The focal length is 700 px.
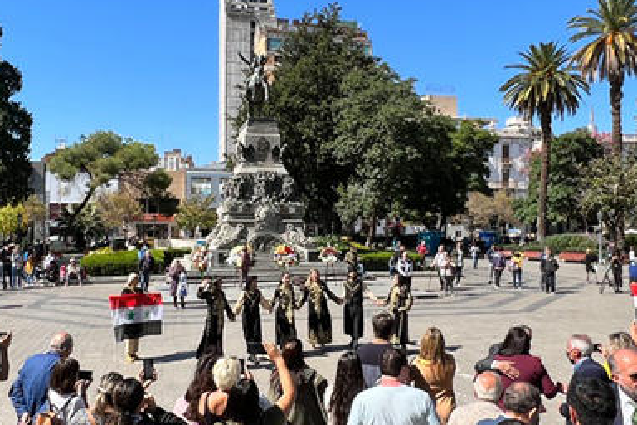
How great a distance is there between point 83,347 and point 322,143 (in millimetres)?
35644

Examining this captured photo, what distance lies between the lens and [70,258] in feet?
111

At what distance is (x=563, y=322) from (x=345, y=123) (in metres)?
29.9

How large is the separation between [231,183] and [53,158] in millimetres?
34110

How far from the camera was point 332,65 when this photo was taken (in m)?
51.0

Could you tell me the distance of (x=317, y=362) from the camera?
12643mm

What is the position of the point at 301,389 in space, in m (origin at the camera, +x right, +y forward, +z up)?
(-0.15, 5.74, -1.48)

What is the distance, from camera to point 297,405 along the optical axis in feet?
18.7

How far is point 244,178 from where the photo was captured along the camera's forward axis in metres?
33.5

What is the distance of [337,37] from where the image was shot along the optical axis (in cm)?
5383

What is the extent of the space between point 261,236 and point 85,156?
33329 millimetres

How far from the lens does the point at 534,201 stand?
2886 inches

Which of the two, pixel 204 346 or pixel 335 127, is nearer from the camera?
pixel 204 346

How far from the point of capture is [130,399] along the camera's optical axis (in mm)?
3857

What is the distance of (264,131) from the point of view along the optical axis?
34693 millimetres

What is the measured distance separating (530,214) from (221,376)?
241 ft

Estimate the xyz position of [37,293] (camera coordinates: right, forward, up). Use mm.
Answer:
(-10958, 27071, -3173)

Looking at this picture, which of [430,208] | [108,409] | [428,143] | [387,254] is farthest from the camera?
[430,208]

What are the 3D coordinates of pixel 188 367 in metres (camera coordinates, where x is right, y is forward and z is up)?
(-2.37, 12.49, -2.82)

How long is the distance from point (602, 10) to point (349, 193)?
1879 centimetres

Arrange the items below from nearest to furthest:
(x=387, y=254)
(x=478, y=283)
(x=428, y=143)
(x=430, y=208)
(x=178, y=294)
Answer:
(x=178, y=294) → (x=478, y=283) → (x=387, y=254) → (x=428, y=143) → (x=430, y=208)

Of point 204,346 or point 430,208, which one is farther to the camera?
point 430,208

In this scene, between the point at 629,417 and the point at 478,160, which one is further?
the point at 478,160
